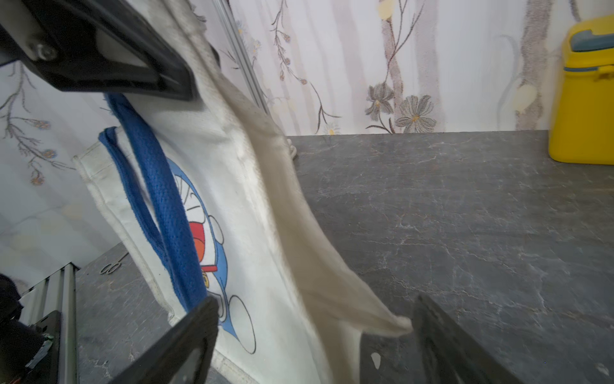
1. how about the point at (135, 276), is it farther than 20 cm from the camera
yes
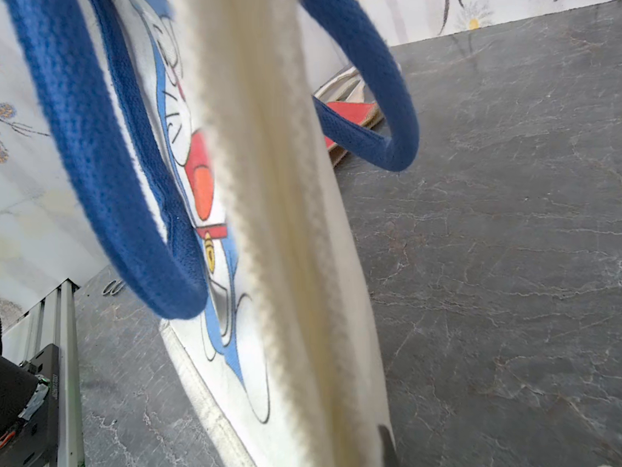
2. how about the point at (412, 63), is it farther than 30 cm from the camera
yes
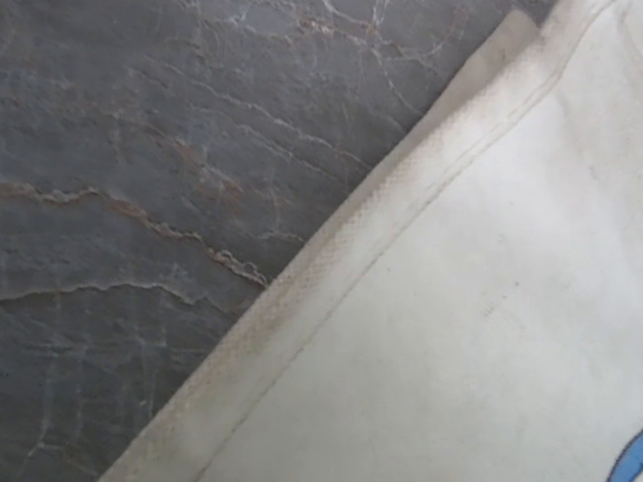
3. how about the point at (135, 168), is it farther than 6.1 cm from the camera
yes
